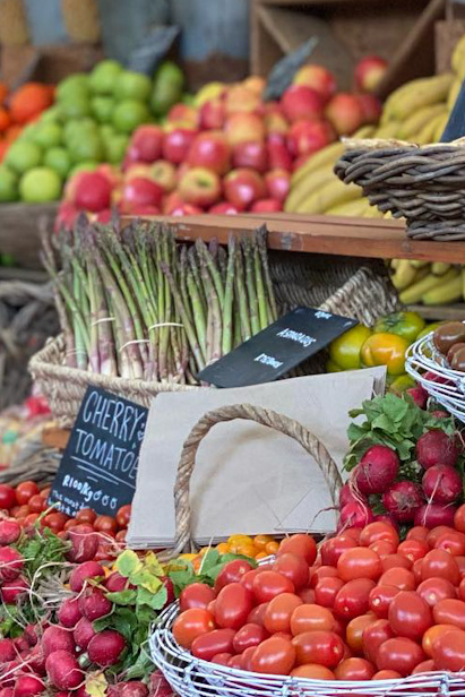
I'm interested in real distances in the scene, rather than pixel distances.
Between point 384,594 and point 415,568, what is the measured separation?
0.22 ft

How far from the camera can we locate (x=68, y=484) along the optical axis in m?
2.85

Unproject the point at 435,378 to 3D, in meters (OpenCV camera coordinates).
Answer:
(0.26, 0.04, 2.18)

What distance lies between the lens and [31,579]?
7.86 ft

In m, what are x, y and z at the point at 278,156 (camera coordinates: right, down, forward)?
(0.11, -0.46, 4.10)

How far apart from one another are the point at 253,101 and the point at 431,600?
107 inches

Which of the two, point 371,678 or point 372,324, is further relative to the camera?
point 372,324

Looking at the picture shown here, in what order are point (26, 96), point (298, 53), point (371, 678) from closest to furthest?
point (371, 678), point (298, 53), point (26, 96)

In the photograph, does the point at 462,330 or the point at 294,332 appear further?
the point at 294,332

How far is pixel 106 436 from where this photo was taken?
283 centimetres

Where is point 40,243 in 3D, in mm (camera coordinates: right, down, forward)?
(-531, -289, 4754)

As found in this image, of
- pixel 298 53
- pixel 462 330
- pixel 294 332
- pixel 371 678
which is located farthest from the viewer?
pixel 298 53

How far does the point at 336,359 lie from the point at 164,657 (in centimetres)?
91

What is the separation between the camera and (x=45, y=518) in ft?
9.03

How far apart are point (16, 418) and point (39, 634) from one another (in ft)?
6.92

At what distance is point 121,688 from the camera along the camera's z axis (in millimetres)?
2006

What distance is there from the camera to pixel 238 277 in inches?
119

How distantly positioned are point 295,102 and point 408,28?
0.56 m

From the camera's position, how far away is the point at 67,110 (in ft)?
16.4

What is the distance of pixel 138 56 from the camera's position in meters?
5.07

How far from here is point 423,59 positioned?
4.32 m

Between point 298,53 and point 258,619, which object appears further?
point 298,53

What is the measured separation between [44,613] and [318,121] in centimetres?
213
